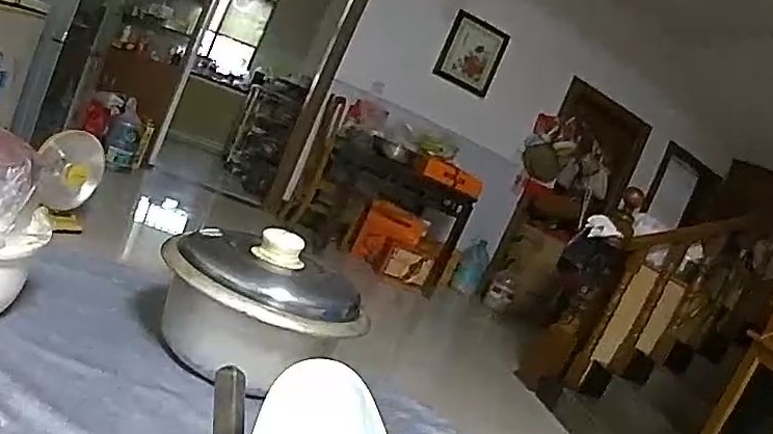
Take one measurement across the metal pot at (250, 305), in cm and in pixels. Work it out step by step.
Physical span ~ 19.7 cm
Opposite edges: (162, 310), (363, 314)
Apparent span = sqrt((363 - 162)**2 + (314 - 310)**2) = 201 px
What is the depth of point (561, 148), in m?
4.940
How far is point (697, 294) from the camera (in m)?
3.176
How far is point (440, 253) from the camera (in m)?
4.472
